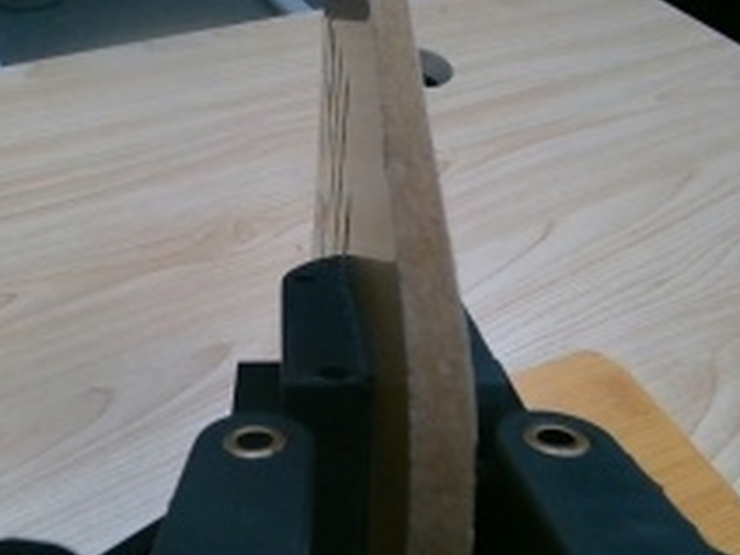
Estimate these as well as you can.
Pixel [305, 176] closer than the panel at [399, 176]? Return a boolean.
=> false
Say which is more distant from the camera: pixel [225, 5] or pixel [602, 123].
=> pixel [225, 5]
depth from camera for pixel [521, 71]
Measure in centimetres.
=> about 49.4 cm
